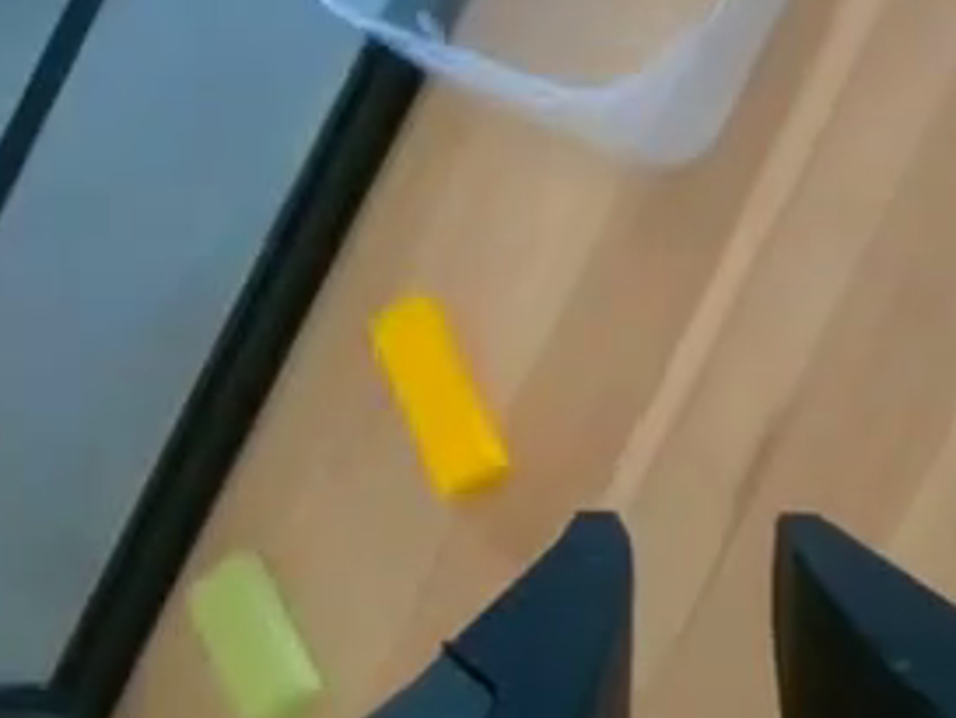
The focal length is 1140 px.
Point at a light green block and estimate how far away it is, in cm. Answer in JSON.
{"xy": [271, 677], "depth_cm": 40.8}
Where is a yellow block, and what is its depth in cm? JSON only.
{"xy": [456, 436], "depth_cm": 39.9}
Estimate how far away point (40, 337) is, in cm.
154.2
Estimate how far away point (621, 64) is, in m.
0.42
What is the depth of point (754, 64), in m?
0.40
